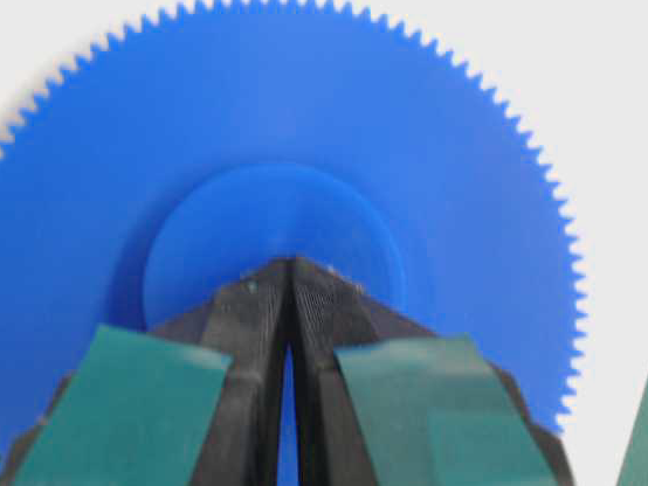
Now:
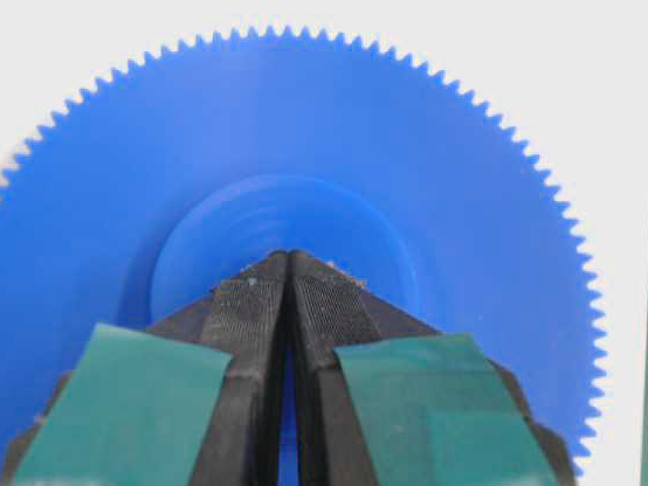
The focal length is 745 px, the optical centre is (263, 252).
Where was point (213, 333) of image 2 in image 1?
moved
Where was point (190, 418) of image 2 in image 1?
moved
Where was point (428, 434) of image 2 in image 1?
on the gripper
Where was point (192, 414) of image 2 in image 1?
moved
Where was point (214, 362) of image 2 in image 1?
moved
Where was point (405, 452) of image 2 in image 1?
on the gripper
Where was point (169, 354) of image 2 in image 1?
moved
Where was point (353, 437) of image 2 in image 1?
on the gripper
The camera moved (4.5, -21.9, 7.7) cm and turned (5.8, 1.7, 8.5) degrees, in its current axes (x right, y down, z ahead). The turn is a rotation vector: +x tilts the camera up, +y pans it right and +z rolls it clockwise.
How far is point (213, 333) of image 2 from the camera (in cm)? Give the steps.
Match in image 1: it moved, so can't triangulate
Depth by eye ≈ 10.4 cm
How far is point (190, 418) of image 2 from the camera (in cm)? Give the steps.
Match in image 1: it moved, so can't triangulate
Depth by eye ≈ 7.4 cm
